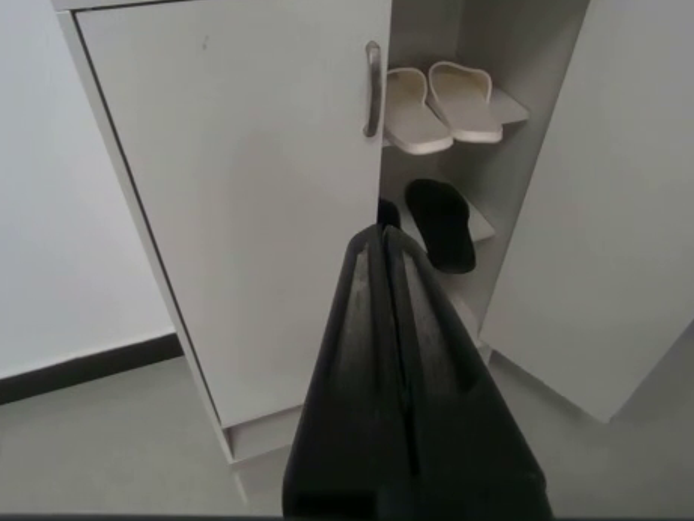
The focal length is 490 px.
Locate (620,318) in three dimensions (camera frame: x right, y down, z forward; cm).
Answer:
(35.7, 7.5, 64.3)

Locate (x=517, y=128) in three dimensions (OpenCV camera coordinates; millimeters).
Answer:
(222, -172, 646)

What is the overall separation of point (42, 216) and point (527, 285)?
0.701 m

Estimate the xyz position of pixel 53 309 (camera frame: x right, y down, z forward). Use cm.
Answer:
(-48.6, 8.1, 80.9)

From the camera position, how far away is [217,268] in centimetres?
51.0

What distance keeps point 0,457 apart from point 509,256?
907 millimetres

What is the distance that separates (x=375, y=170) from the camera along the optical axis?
0.505 metres

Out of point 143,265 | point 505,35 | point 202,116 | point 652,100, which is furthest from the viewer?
point 143,265

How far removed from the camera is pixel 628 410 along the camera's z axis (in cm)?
93.2

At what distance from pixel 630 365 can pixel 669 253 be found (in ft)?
0.623

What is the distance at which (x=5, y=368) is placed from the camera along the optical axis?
2.804 ft

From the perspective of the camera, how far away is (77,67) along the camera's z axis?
0.334 meters

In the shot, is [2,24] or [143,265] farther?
[143,265]

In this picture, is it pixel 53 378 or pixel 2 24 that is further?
pixel 53 378

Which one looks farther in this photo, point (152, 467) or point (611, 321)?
point (152, 467)

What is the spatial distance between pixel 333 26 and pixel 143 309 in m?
0.663

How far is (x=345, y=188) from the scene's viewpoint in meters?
0.508

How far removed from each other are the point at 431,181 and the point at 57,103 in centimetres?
54.7

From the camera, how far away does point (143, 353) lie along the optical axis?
936 mm

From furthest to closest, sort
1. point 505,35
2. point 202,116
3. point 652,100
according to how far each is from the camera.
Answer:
point 505,35
point 652,100
point 202,116

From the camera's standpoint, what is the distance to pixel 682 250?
0.548m

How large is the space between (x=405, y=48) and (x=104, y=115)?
19.22 inches

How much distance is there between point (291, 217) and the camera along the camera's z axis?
0.504 m
